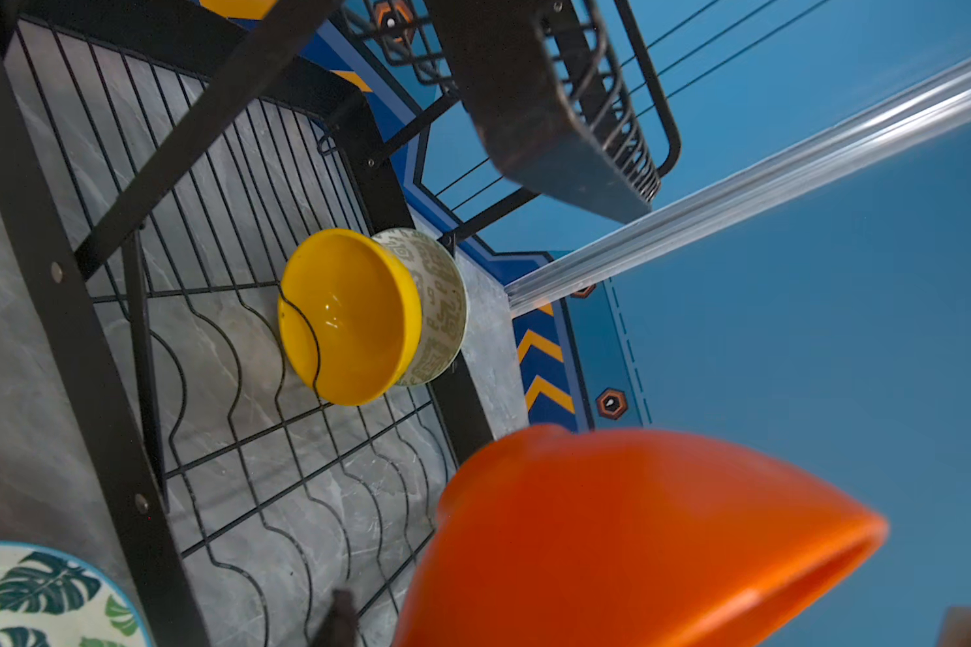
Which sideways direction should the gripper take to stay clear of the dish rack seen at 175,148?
right
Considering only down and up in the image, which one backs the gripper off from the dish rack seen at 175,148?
down
